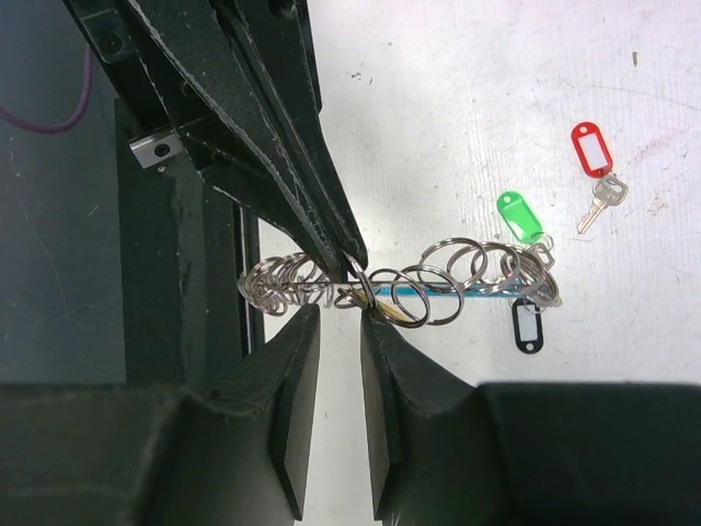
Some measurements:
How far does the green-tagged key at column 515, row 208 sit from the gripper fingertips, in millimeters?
273mm

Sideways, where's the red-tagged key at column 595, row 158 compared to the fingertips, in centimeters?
Right by 21.0cm

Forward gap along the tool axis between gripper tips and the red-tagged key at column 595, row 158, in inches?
8.5in

